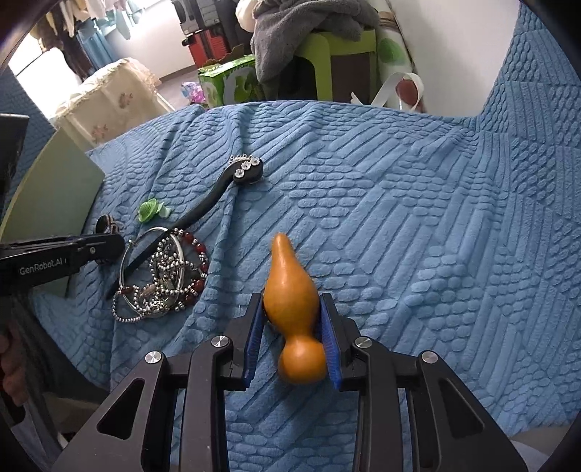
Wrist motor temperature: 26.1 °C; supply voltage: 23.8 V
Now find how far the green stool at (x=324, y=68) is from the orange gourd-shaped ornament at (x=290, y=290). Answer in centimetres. 51.2cm or so.
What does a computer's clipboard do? It temporarily holds copied or cut data so that it can be pasted somewhere else.
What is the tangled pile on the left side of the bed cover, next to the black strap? Beaded jewelry and bangles
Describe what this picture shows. Black gripper fingers reach toward an orange gourd-shaped object on a quilted cover, with jewelry, a black strap and a small green item nearby and household clutter in the background.
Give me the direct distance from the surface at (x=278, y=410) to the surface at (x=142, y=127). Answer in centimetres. Just about 40.2cm.
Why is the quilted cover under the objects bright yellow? It isn't yellow; it's blue.
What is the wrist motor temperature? The wrist motor temperature is 26.1 °C.
